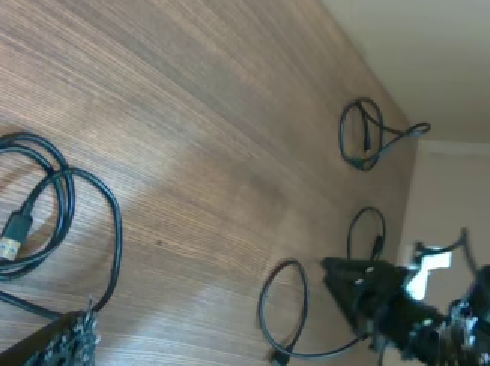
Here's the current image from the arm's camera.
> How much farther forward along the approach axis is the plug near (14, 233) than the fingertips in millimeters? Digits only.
203
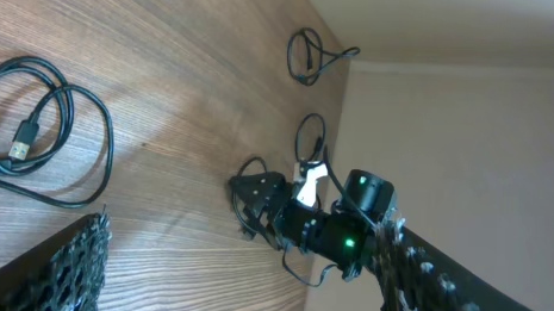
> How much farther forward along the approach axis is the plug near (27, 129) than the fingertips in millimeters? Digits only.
208
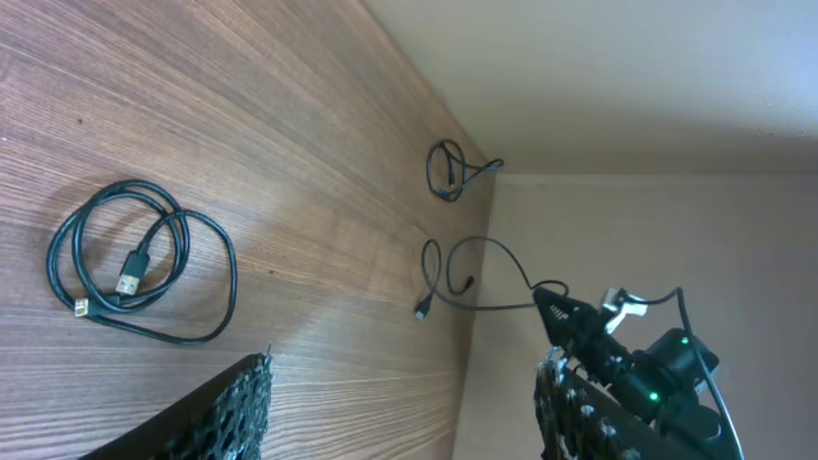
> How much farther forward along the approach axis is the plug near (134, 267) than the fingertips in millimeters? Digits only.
195
